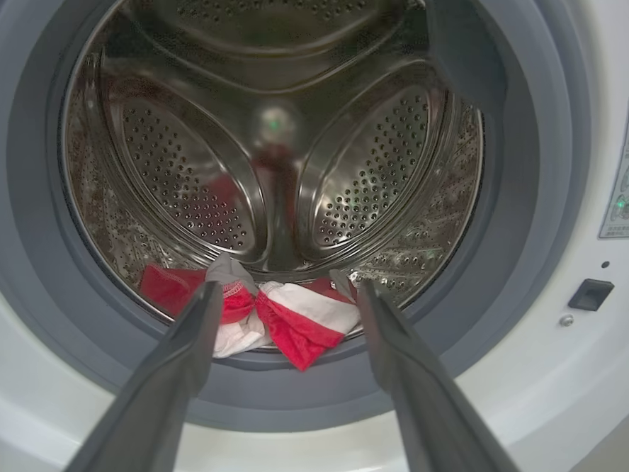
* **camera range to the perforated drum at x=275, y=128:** 51.2 cm
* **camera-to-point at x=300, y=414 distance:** 26.3 cm
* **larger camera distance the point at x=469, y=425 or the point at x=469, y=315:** The point at x=469, y=315
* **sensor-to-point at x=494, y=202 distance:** 22.7 cm
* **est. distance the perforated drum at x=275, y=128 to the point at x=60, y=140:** 33.0 cm
